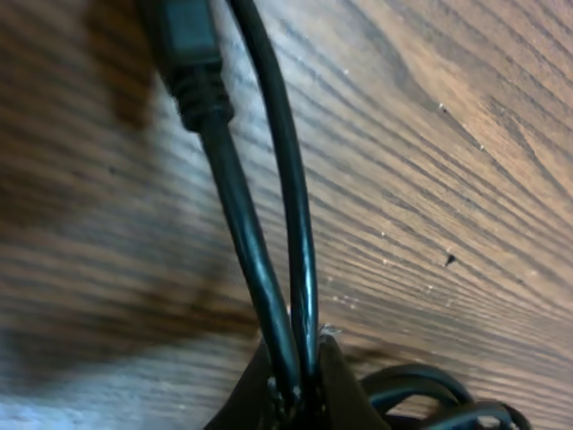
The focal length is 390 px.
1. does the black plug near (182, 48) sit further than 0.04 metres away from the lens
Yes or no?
yes
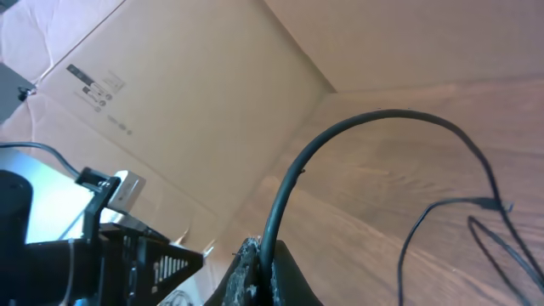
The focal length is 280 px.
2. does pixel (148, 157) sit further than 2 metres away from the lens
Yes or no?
no
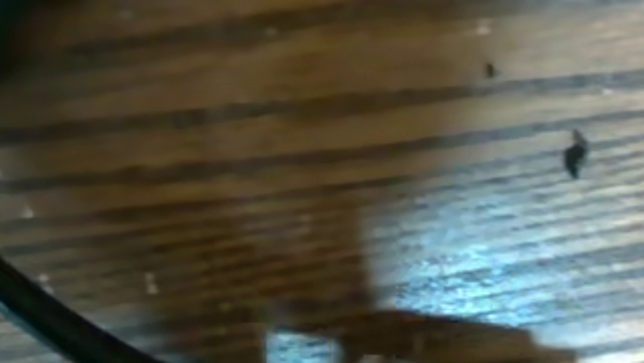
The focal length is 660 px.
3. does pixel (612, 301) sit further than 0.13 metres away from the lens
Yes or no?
no
